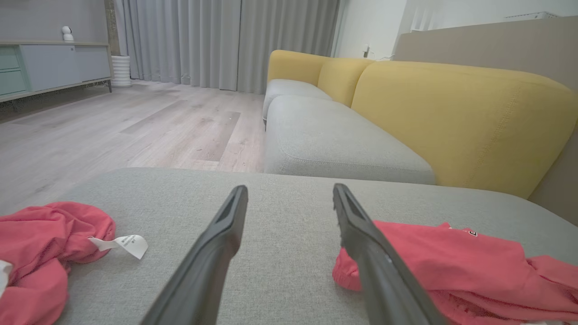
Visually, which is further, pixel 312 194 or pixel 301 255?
pixel 312 194

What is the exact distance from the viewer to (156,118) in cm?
184.7

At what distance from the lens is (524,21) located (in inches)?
31.10

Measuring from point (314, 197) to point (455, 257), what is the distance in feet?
0.71

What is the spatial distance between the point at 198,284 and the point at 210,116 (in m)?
2.23

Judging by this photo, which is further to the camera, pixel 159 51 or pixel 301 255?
pixel 159 51

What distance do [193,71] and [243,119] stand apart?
6.418ft

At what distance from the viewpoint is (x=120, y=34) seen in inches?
117.21

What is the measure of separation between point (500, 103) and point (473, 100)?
82mm

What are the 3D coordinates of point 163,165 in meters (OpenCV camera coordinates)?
(-0.664, -0.034, 1.165)

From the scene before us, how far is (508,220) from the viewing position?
0.42m

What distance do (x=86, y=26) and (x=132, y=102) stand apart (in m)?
1.20

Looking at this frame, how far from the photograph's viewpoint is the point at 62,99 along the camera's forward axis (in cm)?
195.0

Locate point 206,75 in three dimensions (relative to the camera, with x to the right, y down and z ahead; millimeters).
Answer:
(-1304, -1547, 3481)

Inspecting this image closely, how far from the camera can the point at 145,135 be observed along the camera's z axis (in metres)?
1.50

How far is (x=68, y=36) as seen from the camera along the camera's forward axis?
2108 mm

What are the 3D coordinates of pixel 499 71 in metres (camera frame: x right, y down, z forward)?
(0.670, -0.319, 0.666)

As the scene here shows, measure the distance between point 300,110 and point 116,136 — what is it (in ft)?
3.99

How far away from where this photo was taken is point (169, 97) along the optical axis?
2.58 meters

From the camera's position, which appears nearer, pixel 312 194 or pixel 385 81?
pixel 312 194

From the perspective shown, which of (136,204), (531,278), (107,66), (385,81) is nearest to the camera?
(531,278)

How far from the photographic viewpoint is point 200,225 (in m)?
0.30

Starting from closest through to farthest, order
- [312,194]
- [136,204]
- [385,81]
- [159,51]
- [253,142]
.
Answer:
[136,204] → [312,194] → [385,81] → [253,142] → [159,51]
